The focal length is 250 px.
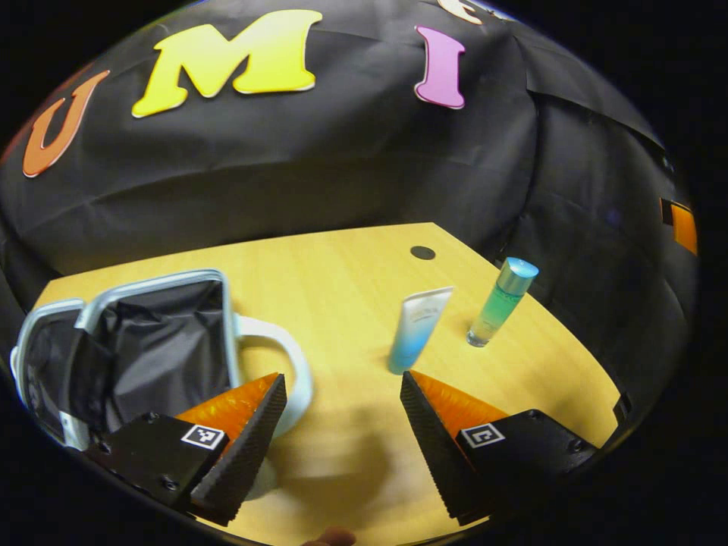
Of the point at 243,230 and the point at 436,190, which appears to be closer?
the point at 243,230

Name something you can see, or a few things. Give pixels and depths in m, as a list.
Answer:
- suitcase (152, 341): 0.208 m
- white-to-blue tube (418, 330): 0.208 m
- wooden table (334, 303): 0.340 m
- white handle (285, 365): 0.246 m
- green bottle (497, 303): 0.247 m

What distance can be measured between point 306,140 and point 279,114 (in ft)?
0.26

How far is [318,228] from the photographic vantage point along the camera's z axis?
0.51m

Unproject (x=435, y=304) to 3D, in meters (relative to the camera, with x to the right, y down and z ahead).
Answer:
(0.062, 0.030, 0.199)

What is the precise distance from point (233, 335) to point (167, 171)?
361 mm

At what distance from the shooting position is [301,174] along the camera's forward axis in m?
0.41

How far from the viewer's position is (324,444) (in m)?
0.17

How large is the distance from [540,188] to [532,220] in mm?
114

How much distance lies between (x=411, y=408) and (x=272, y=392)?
0.08 meters

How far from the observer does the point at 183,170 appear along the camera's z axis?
0.30 m

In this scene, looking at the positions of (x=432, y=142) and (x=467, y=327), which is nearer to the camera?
(x=467, y=327)

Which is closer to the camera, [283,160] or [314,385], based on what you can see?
[314,385]

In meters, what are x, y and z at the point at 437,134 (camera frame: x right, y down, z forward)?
(0.176, -0.361, 0.450)

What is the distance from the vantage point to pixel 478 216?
2.110 ft

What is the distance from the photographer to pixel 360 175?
1.506 feet

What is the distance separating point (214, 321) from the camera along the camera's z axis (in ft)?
0.86

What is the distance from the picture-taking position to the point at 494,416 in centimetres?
7.7
